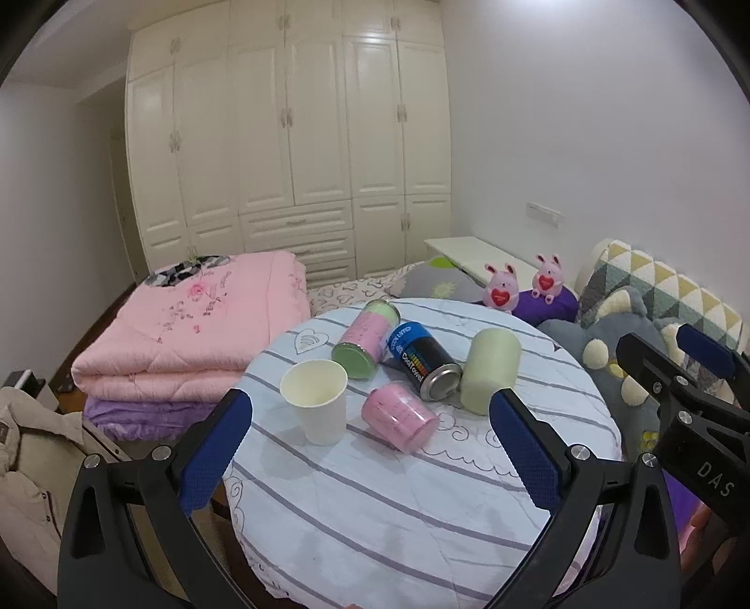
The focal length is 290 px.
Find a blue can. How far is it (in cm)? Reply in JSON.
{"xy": [433, 373], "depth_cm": 33.9}
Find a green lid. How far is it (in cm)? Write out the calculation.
Location: (355, 360)
Edge pixels: (337, 343), (370, 377)
Span in the image = sqrt((370 - 337)^2 + (377 - 343)^2) = 47 px
Real span ≈ 6.6 cm
Distance = focal length * real span / span in the image = 290 * 6.6 / 47 = 40.7 cm
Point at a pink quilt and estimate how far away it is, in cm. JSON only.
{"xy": [181, 343], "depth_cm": 75.7}
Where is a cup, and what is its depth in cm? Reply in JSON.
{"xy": [313, 385], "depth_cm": 31.8}
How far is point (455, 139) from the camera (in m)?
1.793
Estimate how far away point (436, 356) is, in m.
0.358
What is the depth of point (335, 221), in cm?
195.4
